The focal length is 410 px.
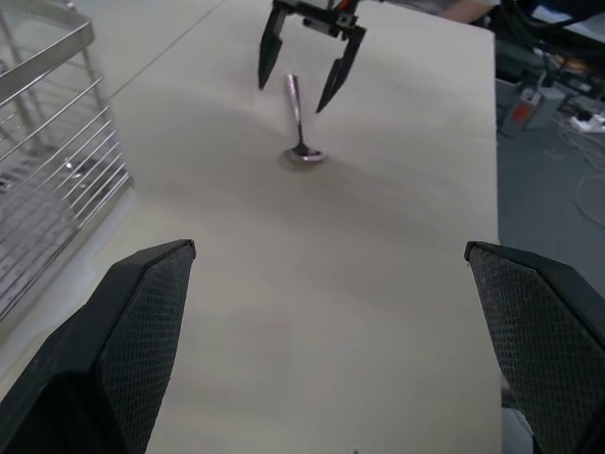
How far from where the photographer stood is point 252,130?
1.245 ft

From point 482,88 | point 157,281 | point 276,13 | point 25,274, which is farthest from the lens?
point 482,88

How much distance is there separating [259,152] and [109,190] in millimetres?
131

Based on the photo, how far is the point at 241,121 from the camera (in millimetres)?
386

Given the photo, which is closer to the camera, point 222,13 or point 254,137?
point 254,137

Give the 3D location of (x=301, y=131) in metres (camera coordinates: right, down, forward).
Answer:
(-0.001, -0.092, 0.388)

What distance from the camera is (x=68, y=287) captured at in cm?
25.8

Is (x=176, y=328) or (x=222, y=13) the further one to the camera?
(x=222, y=13)

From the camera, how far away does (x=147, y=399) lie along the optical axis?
0.071 meters

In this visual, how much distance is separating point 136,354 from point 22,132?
18.3 cm

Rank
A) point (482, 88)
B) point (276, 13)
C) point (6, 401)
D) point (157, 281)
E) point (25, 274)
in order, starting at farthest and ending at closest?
point (482, 88) → point (276, 13) → point (25, 274) → point (157, 281) → point (6, 401)

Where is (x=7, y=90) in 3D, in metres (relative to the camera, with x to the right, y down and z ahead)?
(-0.129, -0.060, 0.172)

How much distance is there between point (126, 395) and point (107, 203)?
0.835 feet

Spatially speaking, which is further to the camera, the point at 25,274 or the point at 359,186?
the point at 359,186

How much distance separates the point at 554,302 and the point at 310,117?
35.8 cm

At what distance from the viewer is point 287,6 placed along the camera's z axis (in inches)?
13.12

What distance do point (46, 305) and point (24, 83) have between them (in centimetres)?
13.9

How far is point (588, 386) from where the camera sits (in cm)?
6.2

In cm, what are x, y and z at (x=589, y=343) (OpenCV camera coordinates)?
(4.3, 1.8, 6.2)

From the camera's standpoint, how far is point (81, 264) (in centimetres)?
26.9

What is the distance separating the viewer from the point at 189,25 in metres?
0.503

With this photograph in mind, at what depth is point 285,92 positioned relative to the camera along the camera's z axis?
0.425m

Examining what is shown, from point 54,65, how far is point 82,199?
3.89 inches
